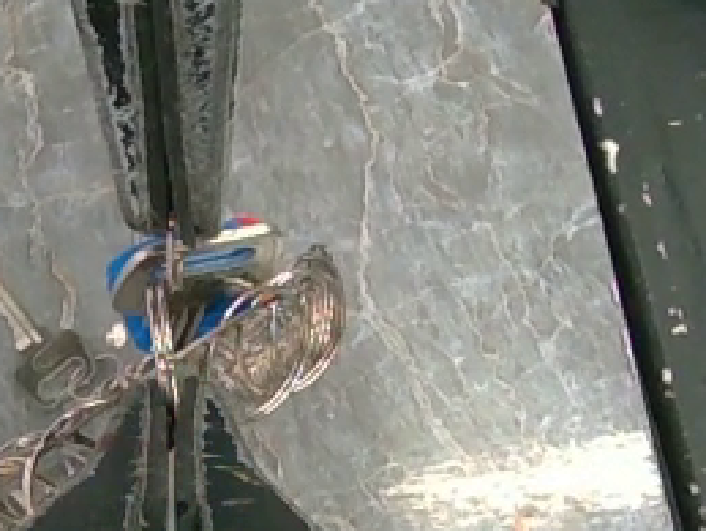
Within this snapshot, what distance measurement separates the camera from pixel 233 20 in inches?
4.50

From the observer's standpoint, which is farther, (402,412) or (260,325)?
(402,412)

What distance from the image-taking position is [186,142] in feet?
0.396

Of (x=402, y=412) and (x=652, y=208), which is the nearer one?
(x=402, y=412)

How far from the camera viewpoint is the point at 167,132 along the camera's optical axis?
0.120m

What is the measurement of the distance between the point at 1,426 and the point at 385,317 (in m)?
0.120

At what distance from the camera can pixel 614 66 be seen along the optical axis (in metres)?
0.359

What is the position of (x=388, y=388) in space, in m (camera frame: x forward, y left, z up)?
(0.316, -0.009, -0.036)

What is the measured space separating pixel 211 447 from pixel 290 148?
0.238m

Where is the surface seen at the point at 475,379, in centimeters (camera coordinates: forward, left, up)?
(31.7, -3.4, -3.3)

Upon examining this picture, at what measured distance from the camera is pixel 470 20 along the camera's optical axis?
36.9cm

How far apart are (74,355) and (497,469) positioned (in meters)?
0.128

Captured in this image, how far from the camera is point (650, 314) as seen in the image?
1.066ft

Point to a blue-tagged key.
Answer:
(194, 262)

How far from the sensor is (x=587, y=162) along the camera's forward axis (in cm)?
35.1

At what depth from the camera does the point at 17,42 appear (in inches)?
14.45

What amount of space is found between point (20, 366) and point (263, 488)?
230 mm
